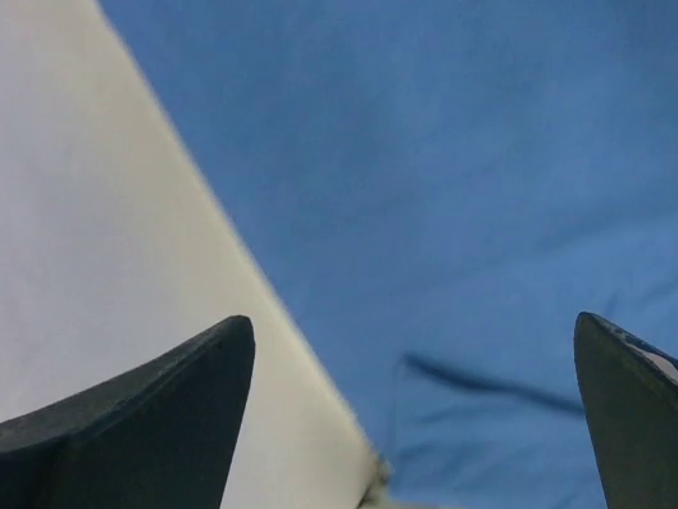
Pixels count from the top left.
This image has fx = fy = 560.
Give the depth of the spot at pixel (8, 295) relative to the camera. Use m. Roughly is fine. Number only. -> 0.33
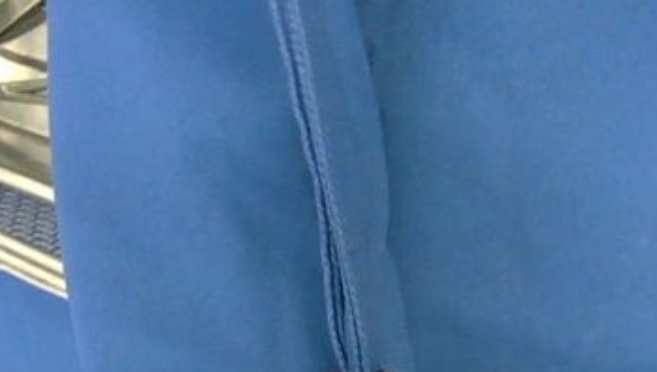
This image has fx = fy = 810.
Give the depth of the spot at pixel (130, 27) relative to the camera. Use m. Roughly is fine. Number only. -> 0.17
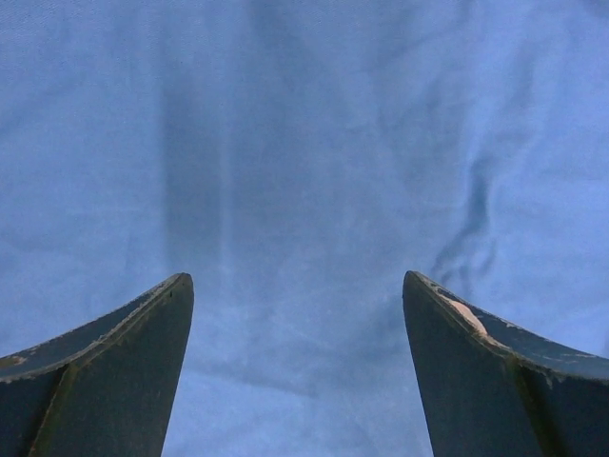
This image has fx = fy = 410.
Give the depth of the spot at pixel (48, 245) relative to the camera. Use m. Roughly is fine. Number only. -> 0.19
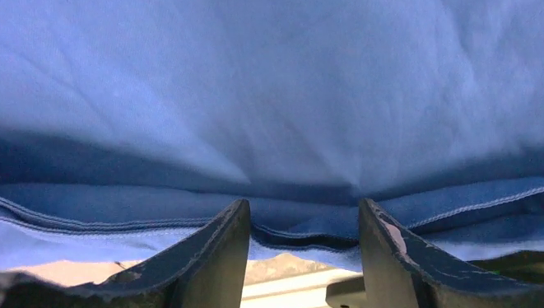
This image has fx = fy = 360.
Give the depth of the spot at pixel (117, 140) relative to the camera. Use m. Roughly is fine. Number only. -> 0.16
